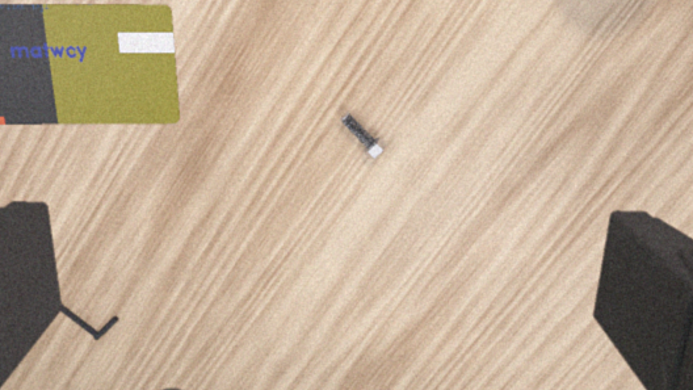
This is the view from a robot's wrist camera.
Input: Where along the depth axis is the bolt seen at x=364, y=137, counting from the camera?
Output: around 0.27 m
Input: Which is nearer the gripper, the hex key seen at x=87, y=326 or the card seen at x=78, y=63?
Output: the card
Input: What forward advance puts the fingertips level with the point at x=214, y=240?
Output: around 0.16 m
Input: Which way is the point at x=121, y=373 from the fingertips, left or right, and how far?
Output: 0.11 m left
Input: Where does the point at x=214, y=240 sit laterally compared with the fingertips?
Output: 0.06 m left
